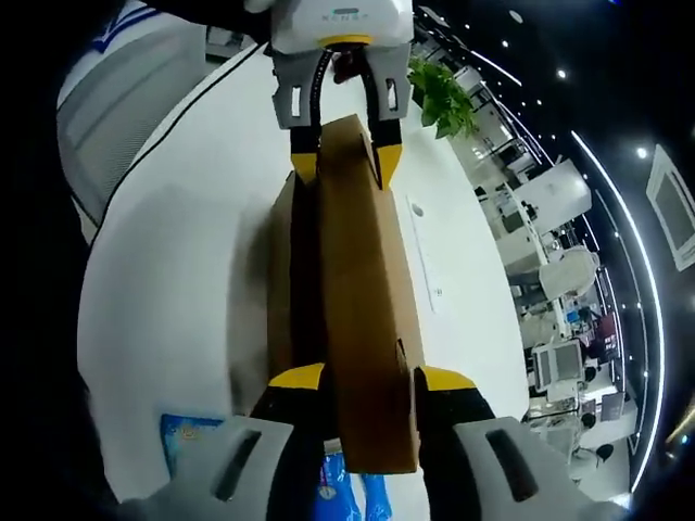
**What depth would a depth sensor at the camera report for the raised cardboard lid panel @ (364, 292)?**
Approximately 12.3 centimeters

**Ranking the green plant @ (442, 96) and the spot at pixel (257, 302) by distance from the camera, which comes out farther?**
The green plant @ (442, 96)

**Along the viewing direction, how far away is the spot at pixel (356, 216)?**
Approximately 14.5 centimeters

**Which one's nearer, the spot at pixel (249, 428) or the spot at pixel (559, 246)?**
The spot at pixel (249, 428)

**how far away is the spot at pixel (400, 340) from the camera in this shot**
Approximately 11.3 centimeters

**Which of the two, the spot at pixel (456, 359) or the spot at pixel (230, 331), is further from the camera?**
The spot at pixel (456, 359)

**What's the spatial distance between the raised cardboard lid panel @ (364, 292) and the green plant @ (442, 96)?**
Approximately 77.8 centimeters

